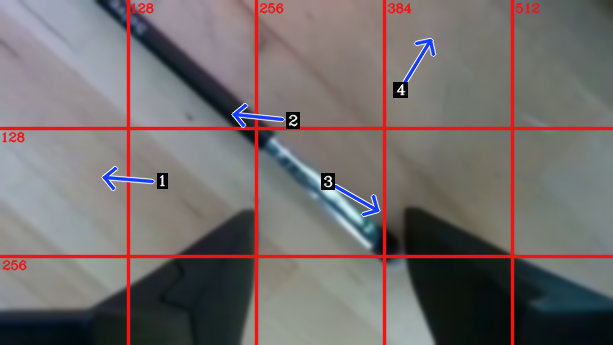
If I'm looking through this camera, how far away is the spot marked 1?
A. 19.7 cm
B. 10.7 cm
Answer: B.
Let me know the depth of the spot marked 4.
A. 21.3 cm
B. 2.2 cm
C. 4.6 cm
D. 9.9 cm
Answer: D.
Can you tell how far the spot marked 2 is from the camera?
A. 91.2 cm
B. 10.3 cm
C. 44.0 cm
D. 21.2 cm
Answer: B.
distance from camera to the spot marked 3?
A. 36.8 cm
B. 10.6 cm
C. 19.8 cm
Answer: B.
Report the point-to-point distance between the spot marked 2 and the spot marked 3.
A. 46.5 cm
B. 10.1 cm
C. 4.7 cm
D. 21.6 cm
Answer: C.
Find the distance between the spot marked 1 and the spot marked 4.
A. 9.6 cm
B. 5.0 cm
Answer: A.
